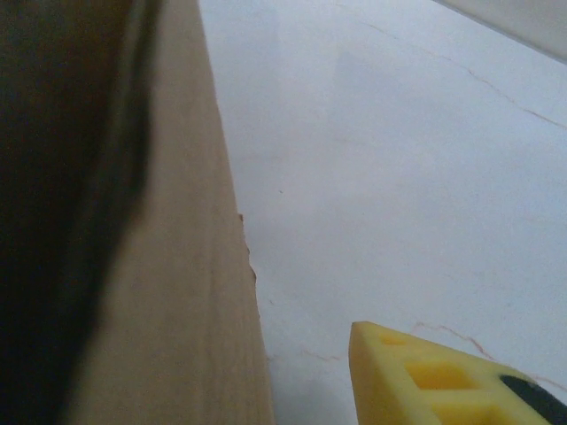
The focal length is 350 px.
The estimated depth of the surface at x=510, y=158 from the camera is 22 cm.
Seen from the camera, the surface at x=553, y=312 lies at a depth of 17 cm.
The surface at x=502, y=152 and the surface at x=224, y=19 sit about 24 cm from each other.
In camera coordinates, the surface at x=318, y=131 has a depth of 23 cm.
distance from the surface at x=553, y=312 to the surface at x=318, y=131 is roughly 16 cm
